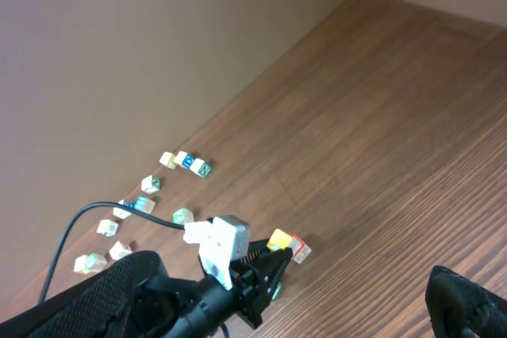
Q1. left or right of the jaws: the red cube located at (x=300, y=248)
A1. right

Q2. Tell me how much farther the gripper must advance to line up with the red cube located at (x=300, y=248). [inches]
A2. roughly 12.2in

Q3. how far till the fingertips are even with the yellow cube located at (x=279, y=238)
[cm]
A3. roughly 27.8cm

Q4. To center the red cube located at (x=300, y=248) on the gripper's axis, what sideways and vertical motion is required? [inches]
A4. right by 1.2in, then down by 9.4in

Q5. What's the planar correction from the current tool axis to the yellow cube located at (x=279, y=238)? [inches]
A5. left by 0.1in, then down by 7.8in

